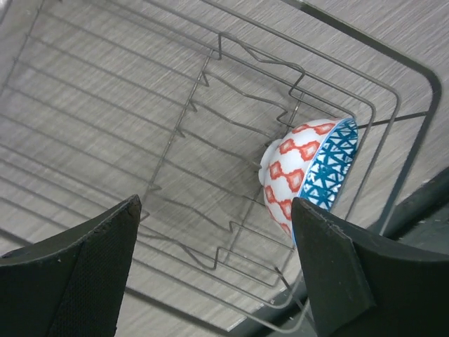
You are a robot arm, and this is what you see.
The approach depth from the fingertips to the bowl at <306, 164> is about 0.04 meters.
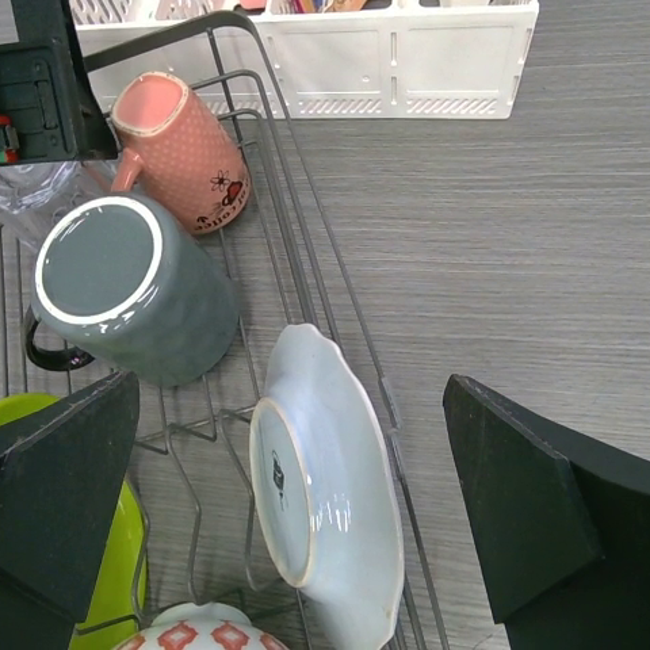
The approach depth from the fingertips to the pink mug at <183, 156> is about 0.18 meters.
